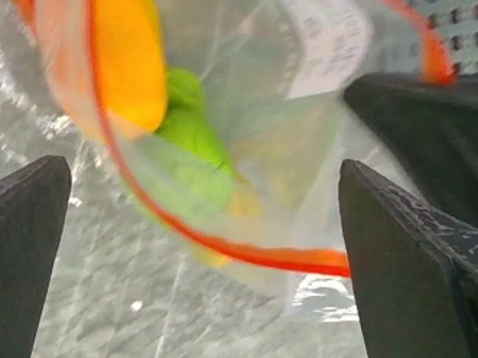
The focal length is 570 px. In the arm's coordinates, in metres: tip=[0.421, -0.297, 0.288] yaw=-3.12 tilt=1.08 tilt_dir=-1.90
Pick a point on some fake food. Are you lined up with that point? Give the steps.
Fake food: at (133, 49)
Going straight down, the gripper lands at: (17, 170)
Error right in the picture ≈ 0.038 m
Error up in the picture ≈ 0.067 m
Picture right, in the arm's axes = (cos(yaw), sin(yaw)) = (cos(-3.12), sin(-3.12)) = (-1.000, -0.022)
Picture up, in the arm's axes = (-sin(yaw), cos(yaw)) = (0.022, -1.000)
Move = error right × picture right + error up × picture up = 0.038 × (-1.000, -0.022) + 0.067 × (0.022, -1.000) = (-0.037, -0.068) m
Target = tip + move = (0.421, -0.297) + (-0.037, -0.068) = (0.384, -0.365) m
Length of the move = √((-0.037)² + (-0.068)²) = 0.077 m
Lined up (within 0.02 m)? 0.077 ≥ 0.02, so no
